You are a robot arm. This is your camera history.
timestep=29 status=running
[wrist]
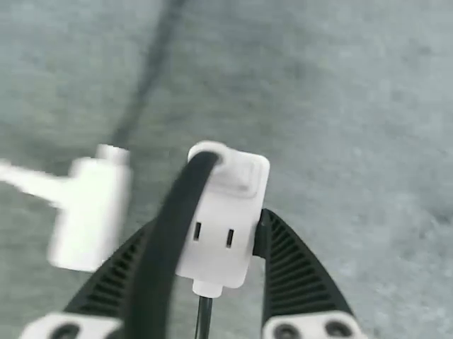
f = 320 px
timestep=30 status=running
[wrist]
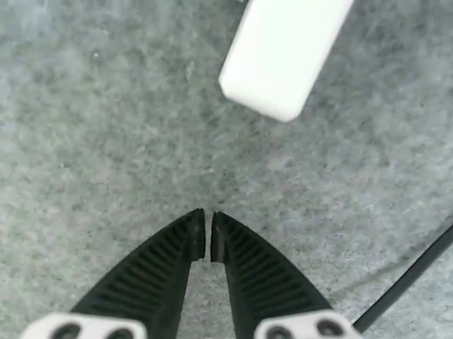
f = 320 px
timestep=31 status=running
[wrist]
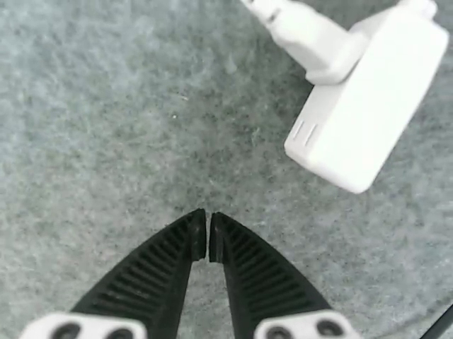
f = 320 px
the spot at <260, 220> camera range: 13 centimeters
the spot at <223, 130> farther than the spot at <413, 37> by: 4 centimeters
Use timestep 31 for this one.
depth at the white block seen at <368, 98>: 8 centimeters
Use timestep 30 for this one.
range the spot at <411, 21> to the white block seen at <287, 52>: 5 centimeters
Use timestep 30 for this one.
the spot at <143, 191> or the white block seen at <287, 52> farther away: the spot at <143, 191>
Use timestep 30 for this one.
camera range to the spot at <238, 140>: 11 centimeters
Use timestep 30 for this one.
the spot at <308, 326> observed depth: 7 centimeters
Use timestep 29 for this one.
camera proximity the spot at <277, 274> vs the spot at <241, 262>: the spot at <277, 274>
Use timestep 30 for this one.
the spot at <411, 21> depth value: 10 centimeters
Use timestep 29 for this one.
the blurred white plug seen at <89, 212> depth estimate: 14 centimeters
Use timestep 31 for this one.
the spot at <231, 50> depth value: 11 centimeters
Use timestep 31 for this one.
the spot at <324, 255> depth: 13 centimeters
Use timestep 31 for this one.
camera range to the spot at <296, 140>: 10 centimeters
